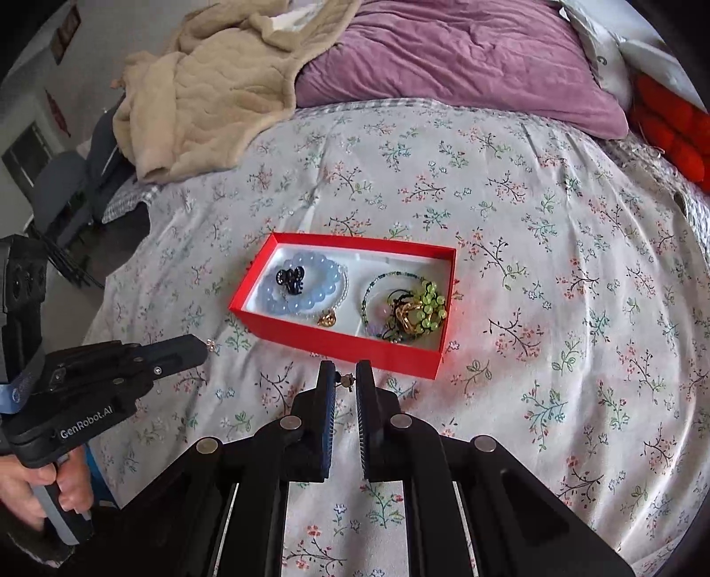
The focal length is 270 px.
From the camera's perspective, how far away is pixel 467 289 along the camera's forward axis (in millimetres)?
246

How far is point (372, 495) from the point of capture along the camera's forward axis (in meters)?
0.168

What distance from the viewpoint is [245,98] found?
503mm

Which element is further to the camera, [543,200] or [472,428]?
[543,200]

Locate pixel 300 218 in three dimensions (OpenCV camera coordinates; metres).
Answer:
(-0.062, -0.106, 0.344)

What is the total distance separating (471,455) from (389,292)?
0.174 metres

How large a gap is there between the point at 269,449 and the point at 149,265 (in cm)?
53.5

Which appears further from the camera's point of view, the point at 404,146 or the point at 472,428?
the point at 404,146

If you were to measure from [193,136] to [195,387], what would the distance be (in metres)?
0.684

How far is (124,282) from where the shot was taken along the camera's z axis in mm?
435

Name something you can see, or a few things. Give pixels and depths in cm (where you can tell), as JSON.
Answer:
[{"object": "beige blanket", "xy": [209, 84], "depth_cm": 54.3}, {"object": "chair", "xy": [58, 187]}, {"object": "red box", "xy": [337, 340], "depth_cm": 20.2}, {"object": "green-and-gold brooch", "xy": [420, 313], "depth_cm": 18.1}, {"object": "blue bead bracelet", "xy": [306, 293]}, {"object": "purple pillow", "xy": [453, 58]}]

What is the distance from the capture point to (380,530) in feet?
0.483

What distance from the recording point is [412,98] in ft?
1.425

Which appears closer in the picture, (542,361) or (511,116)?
(542,361)

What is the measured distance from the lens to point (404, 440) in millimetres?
67

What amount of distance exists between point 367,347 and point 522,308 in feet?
0.505

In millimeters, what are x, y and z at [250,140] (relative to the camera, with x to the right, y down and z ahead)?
(-201, -331, 474)

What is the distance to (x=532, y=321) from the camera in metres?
0.209
